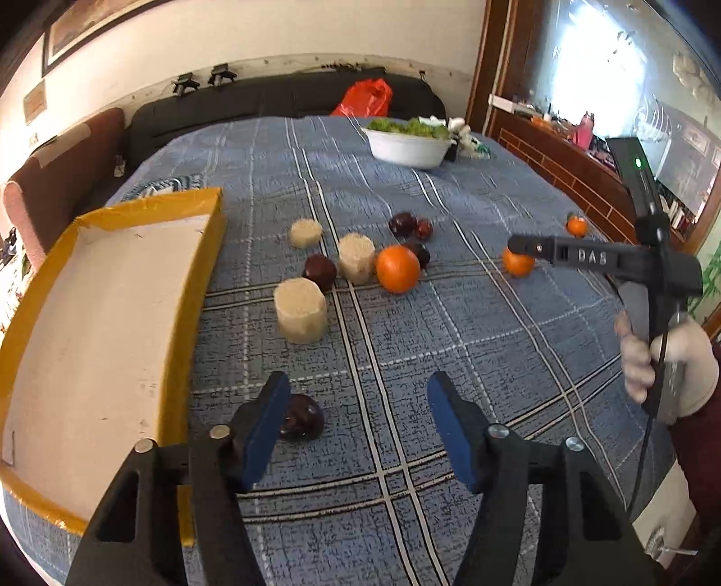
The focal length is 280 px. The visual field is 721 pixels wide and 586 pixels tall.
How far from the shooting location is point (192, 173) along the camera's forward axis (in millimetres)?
361

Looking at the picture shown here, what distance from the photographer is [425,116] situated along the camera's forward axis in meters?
1.31

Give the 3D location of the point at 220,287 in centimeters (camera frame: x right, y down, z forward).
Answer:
(-11.9, -1.4, 21.7)

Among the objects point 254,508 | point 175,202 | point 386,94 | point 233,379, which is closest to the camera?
point 254,508

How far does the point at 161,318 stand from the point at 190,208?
14.4 centimetres

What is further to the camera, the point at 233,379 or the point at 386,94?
the point at 386,94

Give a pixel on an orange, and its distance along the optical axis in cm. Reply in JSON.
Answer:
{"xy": [398, 269], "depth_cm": 20.6}

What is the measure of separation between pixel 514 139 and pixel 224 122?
1491mm

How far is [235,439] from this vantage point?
0.07 m

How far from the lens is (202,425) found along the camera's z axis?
0.14m

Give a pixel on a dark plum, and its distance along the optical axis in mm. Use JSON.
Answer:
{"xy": [300, 415], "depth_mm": 138}

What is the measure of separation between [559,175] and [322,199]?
109.7 cm

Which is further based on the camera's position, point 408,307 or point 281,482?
point 408,307

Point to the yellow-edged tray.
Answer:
(104, 315)

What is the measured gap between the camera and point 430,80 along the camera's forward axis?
132.6cm

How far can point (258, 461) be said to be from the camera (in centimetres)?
6.9

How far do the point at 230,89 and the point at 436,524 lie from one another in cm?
171.5

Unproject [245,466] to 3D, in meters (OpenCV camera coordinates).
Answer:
(-0.031, 0.044, 0.061)

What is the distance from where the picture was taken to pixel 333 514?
0.12 m

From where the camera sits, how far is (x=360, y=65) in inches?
47.82
